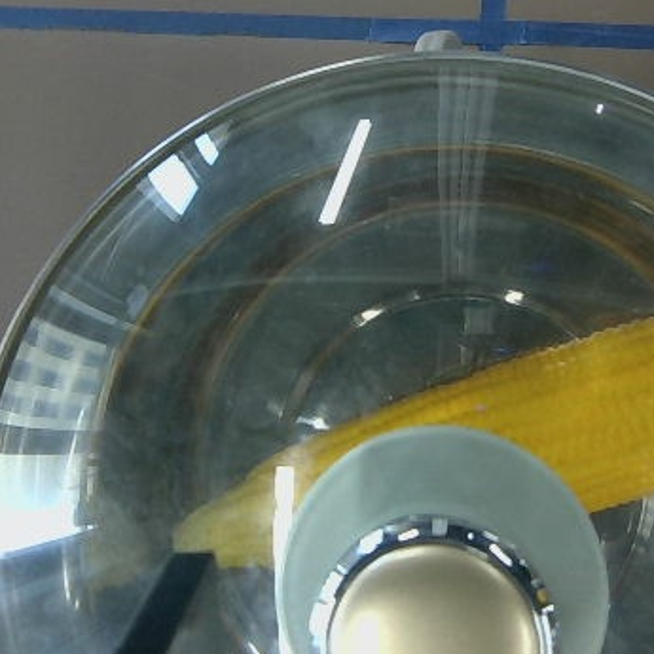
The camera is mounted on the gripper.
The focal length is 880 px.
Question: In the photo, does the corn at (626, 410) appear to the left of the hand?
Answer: no

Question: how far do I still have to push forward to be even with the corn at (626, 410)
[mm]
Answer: 93mm

